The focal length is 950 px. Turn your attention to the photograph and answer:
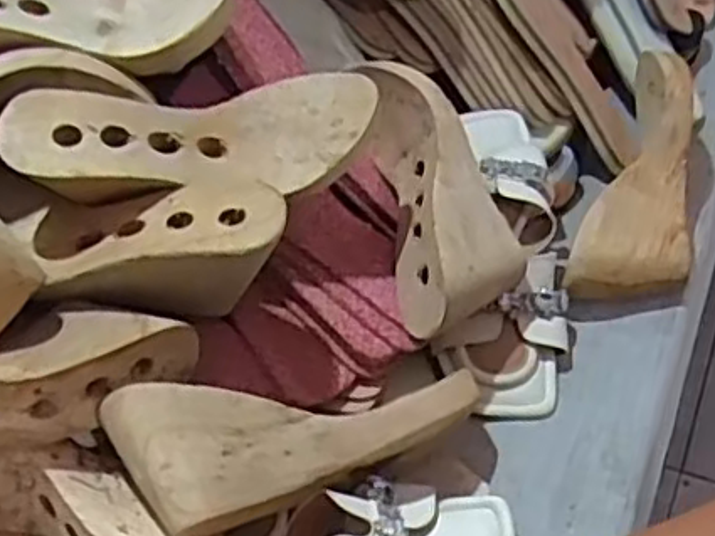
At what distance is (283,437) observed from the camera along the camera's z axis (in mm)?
550

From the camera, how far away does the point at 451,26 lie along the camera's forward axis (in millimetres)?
742

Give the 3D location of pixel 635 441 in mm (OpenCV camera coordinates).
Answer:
(181, 113, 612)

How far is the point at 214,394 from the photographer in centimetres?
55.0

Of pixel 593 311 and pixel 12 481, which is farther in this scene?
pixel 593 311

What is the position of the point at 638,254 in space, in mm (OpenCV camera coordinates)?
(202, -10, 679)

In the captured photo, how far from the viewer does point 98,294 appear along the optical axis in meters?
0.59

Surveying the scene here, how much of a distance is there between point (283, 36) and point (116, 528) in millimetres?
365

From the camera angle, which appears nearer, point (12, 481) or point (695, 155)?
point (12, 481)

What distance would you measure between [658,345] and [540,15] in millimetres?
282

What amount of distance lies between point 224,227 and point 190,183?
41 millimetres

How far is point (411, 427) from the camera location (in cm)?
55.6

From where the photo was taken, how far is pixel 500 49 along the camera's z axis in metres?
0.75

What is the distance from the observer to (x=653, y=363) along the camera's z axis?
660 mm

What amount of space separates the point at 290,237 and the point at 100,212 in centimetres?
12.6

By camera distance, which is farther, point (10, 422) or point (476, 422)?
point (476, 422)

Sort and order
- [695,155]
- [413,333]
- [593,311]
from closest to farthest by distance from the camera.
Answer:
[413,333] < [593,311] < [695,155]

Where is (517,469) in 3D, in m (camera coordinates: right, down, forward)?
(0.104, 0.131, 0.611)

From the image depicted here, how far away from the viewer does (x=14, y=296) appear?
0.54 metres

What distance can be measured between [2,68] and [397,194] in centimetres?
28.3

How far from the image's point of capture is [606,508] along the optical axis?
58.4 cm

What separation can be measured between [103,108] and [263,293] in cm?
16.0

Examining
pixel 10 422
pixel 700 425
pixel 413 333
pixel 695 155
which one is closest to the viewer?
pixel 10 422
